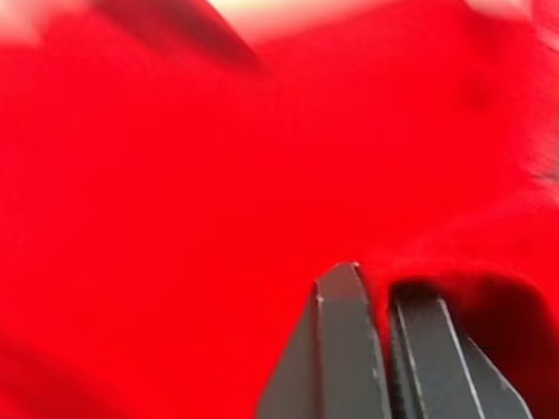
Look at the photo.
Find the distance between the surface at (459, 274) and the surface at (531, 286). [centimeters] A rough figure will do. 1 cm
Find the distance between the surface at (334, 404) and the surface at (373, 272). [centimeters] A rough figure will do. 2 cm
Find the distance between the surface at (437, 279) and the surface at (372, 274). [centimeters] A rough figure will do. 1 cm
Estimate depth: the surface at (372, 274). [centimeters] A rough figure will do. 8 cm
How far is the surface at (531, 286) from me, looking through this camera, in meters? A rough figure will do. 0.08 m
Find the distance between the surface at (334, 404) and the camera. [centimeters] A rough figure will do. 6 cm
